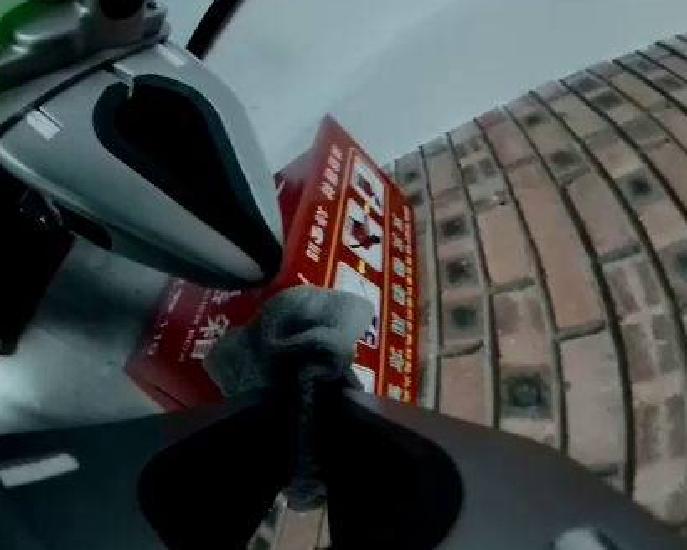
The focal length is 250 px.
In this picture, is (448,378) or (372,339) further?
(448,378)

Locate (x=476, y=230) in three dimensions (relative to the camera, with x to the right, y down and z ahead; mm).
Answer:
(180, -58, 324)

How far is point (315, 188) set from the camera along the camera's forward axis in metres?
0.218

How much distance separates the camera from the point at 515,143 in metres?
0.337

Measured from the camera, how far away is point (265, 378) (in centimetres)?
10.5

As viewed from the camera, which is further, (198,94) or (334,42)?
(334,42)

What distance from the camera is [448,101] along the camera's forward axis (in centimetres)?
41.9

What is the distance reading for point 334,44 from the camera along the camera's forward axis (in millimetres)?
467

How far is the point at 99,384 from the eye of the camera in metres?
0.407

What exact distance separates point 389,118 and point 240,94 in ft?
1.509

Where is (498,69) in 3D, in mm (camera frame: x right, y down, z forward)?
(296, -367, 353)

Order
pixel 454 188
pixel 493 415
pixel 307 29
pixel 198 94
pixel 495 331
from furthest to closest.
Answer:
pixel 307 29 → pixel 454 188 → pixel 495 331 → pixel 493 415 → pixel 198 94

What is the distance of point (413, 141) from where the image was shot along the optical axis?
19.65 inches

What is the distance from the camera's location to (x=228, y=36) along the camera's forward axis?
0.456 metres

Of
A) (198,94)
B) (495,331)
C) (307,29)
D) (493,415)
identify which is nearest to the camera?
(198,94)

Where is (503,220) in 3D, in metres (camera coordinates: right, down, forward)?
(0.209, -0.068, 0.302)

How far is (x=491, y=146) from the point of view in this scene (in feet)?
1.207

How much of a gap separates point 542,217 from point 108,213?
14.89 inches

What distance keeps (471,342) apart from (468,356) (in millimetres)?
15

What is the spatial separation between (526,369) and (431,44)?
53.6cm

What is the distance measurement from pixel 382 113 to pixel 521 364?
0.488m

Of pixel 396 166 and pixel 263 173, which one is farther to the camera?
pixel 396 166

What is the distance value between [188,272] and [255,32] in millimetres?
724
